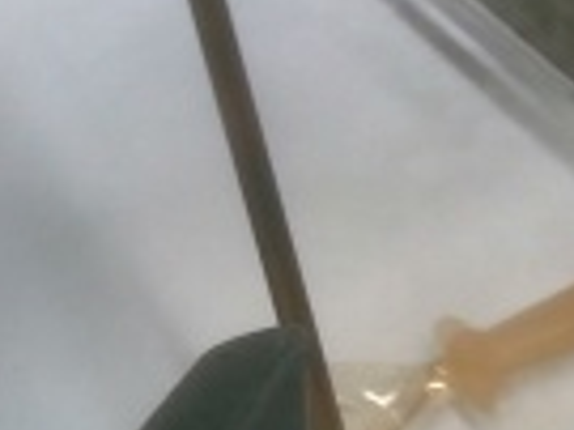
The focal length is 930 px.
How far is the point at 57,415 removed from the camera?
0.26 m

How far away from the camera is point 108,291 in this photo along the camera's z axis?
28.5cm

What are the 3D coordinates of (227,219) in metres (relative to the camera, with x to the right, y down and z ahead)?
(-0.017, 0.002, 0.294)

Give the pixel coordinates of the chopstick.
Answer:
[261,202]

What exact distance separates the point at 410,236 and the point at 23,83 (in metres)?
0.17

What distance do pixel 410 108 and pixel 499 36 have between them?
4.5cm

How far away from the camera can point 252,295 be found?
26.9cm

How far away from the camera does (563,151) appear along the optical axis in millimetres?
278

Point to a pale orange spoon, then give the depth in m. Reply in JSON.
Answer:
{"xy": [550, 338], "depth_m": 0.222}

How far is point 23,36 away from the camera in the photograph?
0.39m

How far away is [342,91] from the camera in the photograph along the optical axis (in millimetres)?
324

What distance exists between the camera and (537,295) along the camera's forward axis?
9.53 inches

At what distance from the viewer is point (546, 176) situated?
27.2 centimetres

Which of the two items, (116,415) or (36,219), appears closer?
(116,415)

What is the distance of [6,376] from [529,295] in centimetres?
14.7

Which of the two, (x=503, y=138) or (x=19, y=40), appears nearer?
(x=503, y=138)

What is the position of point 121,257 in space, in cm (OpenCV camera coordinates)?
(-4.8, 1.4, 29.4)

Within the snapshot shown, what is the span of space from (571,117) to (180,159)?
0.13m
